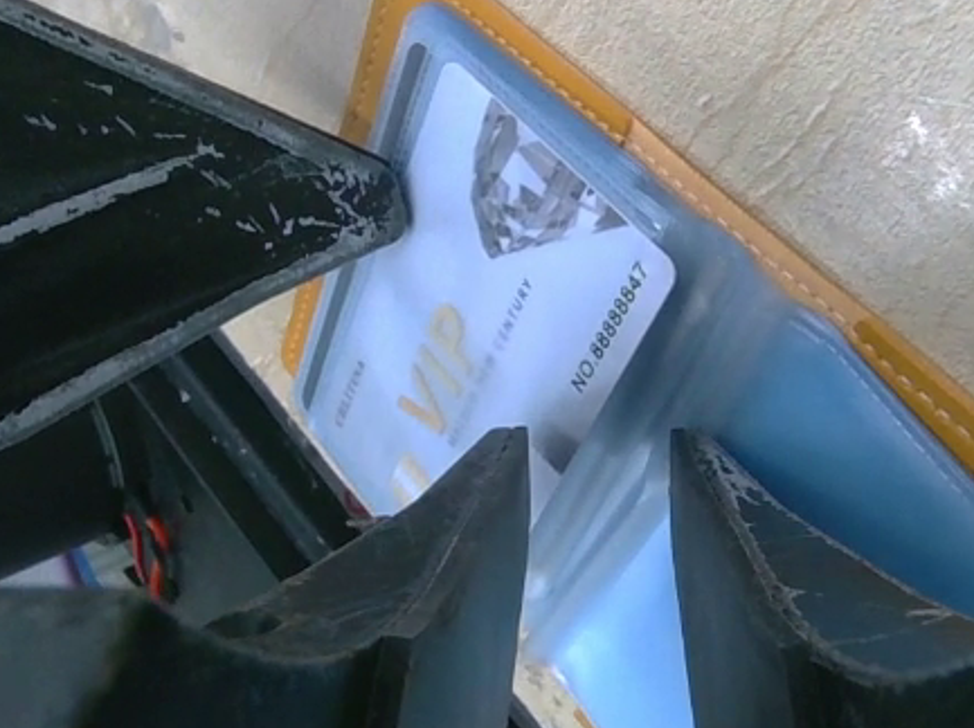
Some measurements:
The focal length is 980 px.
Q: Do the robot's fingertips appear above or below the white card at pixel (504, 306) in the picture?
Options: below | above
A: below
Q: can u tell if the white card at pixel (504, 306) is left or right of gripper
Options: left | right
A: left
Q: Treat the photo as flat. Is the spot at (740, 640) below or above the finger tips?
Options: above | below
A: below
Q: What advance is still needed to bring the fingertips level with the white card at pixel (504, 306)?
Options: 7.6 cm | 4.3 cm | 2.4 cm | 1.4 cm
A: 2.4 cm
